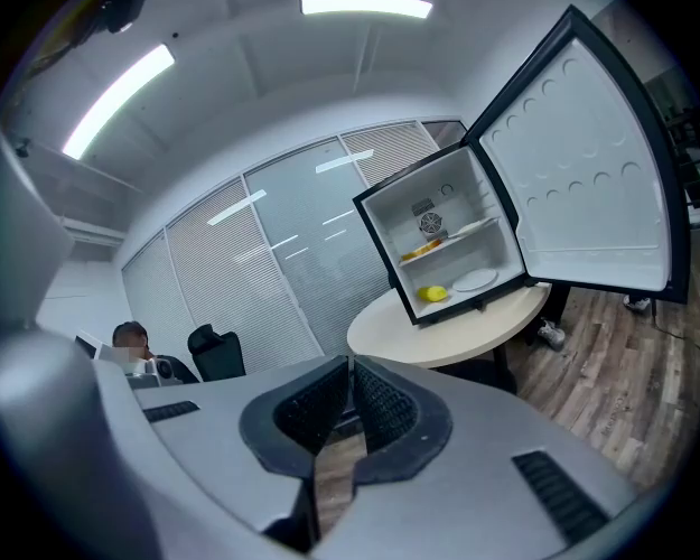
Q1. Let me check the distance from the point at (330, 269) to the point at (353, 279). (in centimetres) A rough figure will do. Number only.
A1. 22

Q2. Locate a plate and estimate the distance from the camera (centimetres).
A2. (475, 280), 47 cm

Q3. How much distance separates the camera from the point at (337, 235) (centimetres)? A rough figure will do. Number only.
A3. 151

